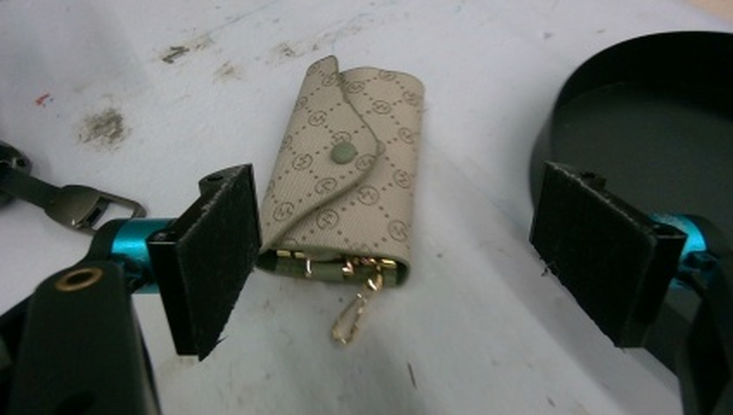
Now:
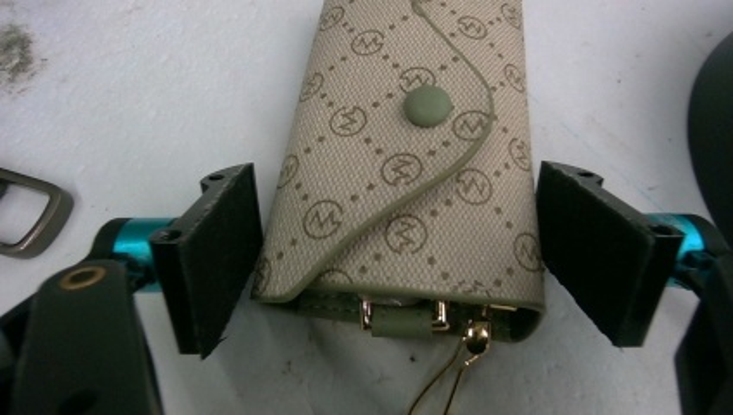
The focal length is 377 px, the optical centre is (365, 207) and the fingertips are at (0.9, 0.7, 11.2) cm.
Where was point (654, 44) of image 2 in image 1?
[516, 110]
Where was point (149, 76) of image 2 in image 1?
[192, 138]
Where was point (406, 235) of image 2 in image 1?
[327, 220]
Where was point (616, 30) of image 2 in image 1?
[493, 102]
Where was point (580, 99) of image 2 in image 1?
[462, 146]
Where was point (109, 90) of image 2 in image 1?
[168, 147]
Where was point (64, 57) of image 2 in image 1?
[142, 127]
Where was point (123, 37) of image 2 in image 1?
[177, 114]
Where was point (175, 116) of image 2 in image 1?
[208, 162]
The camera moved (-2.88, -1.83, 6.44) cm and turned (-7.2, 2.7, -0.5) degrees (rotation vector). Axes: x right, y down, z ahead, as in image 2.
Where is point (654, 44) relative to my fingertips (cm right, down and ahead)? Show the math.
Same point in image 1: (516, 110)
Lens distortion: small
With the camera's turn undone = (516, 110) rotated by (7.2, -2.7, 0.5) degrees = (502, 61)
Disparity in x = 502 - 654 = -152 px
Pixels from centre = 502 - 365 = 137 px
Depth = (focal length * move right - pixels from centre * move ahead) / disparity = (377 * (-2.88) - 137 * 6.44) / (-152) = (-1085.76 - 882.28) / (-152) = -1968.04 / (-152) = 12.9 cm
Right of the camera: about 10.0 cm
Down from the camera: about -5.7 cm
Offset = (right, down, depth) - fingertips = (10.0, -5.7, 12.9) - (0.9, 0.7, 11.2) = (9.1, -6.4, 1.7) cm
Would the fingertips close on that exact spot? no
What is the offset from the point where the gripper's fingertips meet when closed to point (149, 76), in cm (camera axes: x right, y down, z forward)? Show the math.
Same point in image 1: (192, 138)
Lens distortion: small
With the camera's turn undone = (192, 138) rotated by (7.2, -2.7, 0.5) degrees = (165, 84)
Disparity in x = 165 - 149 = 16 px
Pixels from centre = 165 - 365 = -200 px
Depth = (focal length * move right - pixels from centre * move ahead) / disparity = (377 * (-2.88) - (-200) * 6.44) / 16 = (-1085.76 - (-1288)) / 16 = 202.24 / 16 = 12.6 cm
Right of the camera = (x - centre x) * depth / focal length = (149 - 365) * 12.6 / 377 = -7.2 cm
Down from the camera = (y - centre y) * depth / focal length = (76 - 207) * 12.6 / 377 = -4.4 cm
Offset = (right, down, depth) - fingertips = (-7.2, -4.4, 12.6) - (0.9, 0.7, 11.2) = (-8.1, -5.1, 1.4) cm
Would the fingertips close on that exact spot? no
